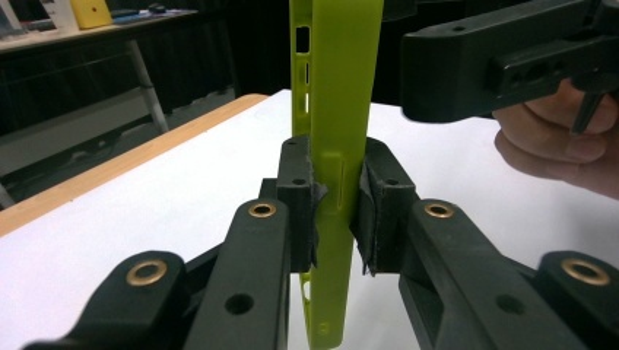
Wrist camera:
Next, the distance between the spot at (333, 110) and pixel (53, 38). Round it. 48 inches.
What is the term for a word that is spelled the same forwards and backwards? A palindrome
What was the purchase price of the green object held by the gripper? The purchase price cannot be determined from the photo.
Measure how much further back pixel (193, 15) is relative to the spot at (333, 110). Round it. 44 inches.
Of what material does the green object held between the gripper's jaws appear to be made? Plastic
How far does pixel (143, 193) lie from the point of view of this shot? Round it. 14 inches.
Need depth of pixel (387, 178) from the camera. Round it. 3 inches.
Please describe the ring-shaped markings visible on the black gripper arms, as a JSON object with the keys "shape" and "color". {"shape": "circular", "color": "gold"}
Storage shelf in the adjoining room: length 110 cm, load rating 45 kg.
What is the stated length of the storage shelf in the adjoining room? 110 cm
